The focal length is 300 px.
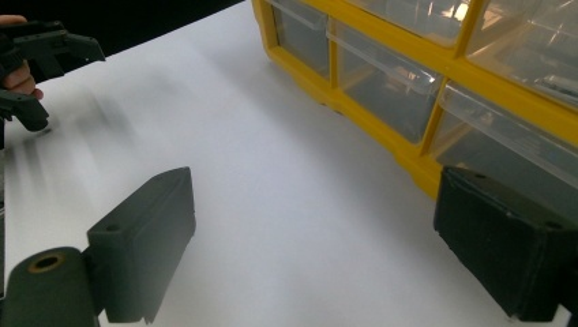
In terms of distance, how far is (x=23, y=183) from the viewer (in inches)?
12.79

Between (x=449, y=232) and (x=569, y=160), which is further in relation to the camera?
(x=569, y=160)

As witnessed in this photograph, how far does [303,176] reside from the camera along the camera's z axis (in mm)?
287

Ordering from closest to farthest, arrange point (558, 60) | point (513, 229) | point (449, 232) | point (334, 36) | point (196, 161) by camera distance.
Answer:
point (513, 229) < point (449, 232) < point (558, 60) < point (334, 36) < point (196, 161)

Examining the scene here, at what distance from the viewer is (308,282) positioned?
225 mm

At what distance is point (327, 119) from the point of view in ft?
1.08

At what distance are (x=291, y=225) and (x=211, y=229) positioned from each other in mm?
71

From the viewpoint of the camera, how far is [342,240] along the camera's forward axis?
243 mm

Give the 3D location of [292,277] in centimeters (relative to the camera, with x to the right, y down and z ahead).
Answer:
(0.3, 8.8, 22.9)

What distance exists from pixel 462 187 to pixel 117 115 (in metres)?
0.41

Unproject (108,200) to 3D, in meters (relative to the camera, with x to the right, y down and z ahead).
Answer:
(-0.181, 0.038, 0.296)

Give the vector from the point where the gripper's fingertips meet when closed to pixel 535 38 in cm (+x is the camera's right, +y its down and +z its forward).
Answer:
(11.3, -6.8, 3.3)

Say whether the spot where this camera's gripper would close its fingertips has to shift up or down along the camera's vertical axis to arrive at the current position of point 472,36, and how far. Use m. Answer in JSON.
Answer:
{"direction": "up", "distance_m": 0.079}

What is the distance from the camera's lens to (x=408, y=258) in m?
0.23

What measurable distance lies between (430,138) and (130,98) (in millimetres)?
371

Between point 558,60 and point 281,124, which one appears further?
point 281,124

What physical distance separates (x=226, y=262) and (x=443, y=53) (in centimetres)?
21.9

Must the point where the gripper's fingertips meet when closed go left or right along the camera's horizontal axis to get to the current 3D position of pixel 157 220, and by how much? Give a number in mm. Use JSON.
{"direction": "left", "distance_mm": 41}

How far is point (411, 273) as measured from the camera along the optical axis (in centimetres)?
22.1

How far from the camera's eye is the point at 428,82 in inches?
7.88

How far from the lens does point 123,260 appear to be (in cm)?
6.2

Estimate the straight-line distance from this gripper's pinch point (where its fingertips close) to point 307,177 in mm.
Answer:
173

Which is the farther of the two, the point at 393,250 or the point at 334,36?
the point at 334,36

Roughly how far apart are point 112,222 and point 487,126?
0.20m

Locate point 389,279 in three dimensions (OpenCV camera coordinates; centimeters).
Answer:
(7.5, 8.7, 21.9)

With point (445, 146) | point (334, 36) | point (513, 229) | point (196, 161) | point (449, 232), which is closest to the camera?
point (513, 229)

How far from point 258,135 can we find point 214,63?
16.8 cm
